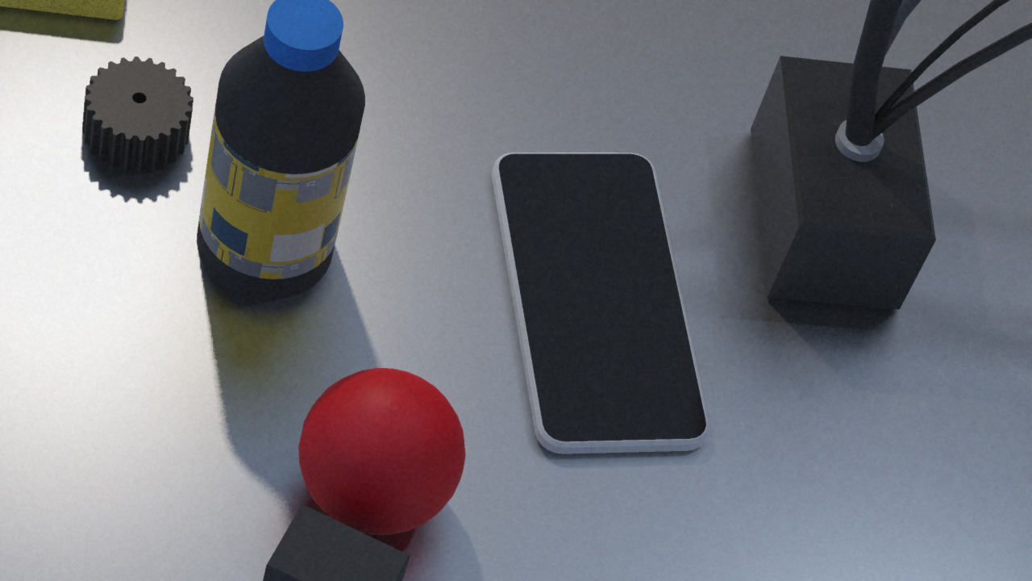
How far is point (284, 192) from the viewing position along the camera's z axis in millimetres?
1064

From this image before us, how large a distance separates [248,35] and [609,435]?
0.859 ft

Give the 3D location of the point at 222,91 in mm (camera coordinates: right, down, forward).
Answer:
(-117, -80, 1051)

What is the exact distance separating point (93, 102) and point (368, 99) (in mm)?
131

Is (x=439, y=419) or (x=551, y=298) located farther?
(x=551, y=298)

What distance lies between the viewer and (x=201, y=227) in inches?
44.00

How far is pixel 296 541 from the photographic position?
3.294ft

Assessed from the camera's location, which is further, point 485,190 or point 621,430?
point 485,190

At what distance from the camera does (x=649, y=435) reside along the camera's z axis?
1.110 m

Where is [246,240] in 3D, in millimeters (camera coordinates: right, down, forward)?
(-112, -21, 1094)

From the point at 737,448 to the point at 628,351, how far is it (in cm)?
6.3

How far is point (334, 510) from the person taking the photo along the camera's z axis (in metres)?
1.034

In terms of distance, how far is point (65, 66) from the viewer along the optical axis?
46.38 inches

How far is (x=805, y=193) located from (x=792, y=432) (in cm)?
10.4

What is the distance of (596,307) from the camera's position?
1144mm

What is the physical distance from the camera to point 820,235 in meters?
1.136

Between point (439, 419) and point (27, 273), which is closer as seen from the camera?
point (439, 419)
